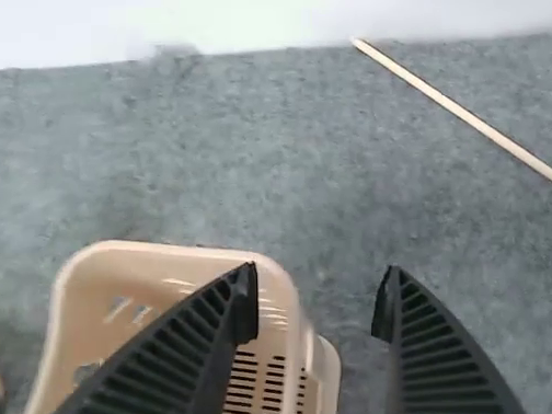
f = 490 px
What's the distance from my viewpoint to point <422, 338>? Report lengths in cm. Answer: Point <422, 338> sits about 10.2 centimeters away.
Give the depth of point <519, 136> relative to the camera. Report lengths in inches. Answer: 12.0 inches from the camera.
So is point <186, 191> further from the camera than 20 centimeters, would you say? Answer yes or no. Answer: yes
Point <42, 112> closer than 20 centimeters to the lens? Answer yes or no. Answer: no
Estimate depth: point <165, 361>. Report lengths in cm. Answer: It's 9.6 centimeters away.
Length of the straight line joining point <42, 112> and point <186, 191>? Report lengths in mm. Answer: They're about 149 millimeters apart.
